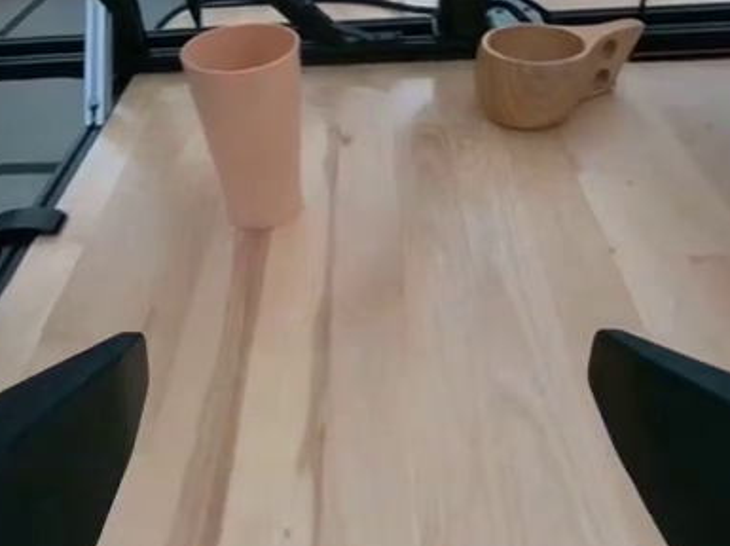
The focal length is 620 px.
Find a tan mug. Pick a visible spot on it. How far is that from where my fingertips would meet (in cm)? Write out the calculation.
Where the fingertips would meet: pixel (367, 356), depth ≈ 10.9 cm
Tan mug: pixel (547, 67), depth ≈ 48.7 cm
Ahead = object depth - fingertip depth = 48.7 - 10.9 = 37.8 cm
Right of the fingertips ≈ 18.0 cm
Down from the fingertips ≈ -16.6 cm
Total distance = sqrt(ahead^2 + right^2 + down^2) = sqrt(37.8^2 + 18.0^2 + (-16.6)^2) = 45.0 cm
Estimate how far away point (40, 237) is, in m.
0.471
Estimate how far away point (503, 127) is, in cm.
53.9
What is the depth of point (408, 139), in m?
0.535
